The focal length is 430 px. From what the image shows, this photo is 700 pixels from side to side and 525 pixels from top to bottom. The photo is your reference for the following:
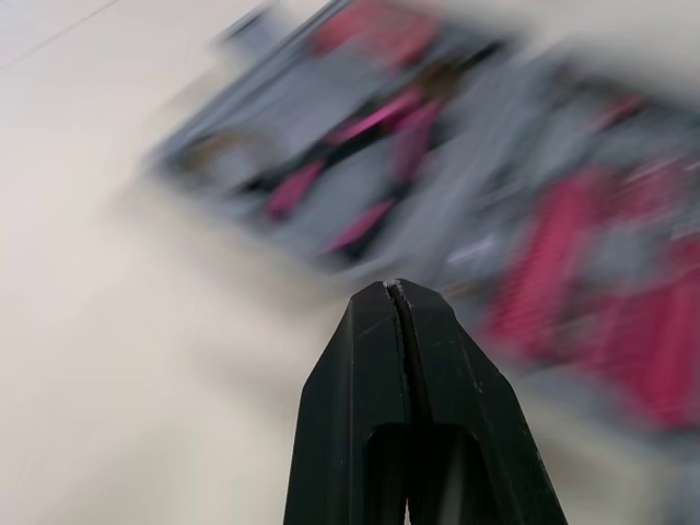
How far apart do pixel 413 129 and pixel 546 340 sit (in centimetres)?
10.2

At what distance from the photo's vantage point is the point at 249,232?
0.555 feet

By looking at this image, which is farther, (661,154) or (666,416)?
(661,154)

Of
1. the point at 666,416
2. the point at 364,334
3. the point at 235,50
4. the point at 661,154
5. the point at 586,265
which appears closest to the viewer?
the point at 364,334

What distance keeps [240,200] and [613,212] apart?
0.482 ft

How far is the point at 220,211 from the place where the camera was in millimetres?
173

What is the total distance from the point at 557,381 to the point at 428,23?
7.14 inches

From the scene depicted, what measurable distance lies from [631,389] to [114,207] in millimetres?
204

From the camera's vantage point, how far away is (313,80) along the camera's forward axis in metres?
0.20

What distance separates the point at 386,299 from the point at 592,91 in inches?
6.78

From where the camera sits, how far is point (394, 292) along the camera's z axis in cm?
8.5

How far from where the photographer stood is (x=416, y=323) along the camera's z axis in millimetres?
72

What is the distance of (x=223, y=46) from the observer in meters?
0.21

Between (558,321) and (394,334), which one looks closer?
(394,334)

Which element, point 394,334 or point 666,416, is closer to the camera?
point 394,334

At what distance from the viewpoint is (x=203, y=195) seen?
17.7 cm

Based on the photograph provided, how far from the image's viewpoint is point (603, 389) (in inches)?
5.36

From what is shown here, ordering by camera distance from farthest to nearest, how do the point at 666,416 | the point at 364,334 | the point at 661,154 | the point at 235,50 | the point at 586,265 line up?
the point at 235,50 → the point at 661,154 → the point at 586,265 → the point at 666,416 → the point at 364,334

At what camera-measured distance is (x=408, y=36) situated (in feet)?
0.70

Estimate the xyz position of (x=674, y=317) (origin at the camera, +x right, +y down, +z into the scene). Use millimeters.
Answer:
(109, 19, 145)

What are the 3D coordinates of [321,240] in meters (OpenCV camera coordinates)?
(-0.013, -0.009, 0.165)

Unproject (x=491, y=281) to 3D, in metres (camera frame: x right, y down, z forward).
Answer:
(0.048, 0.006, 0.151)

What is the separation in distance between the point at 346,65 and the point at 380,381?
0.597 feet
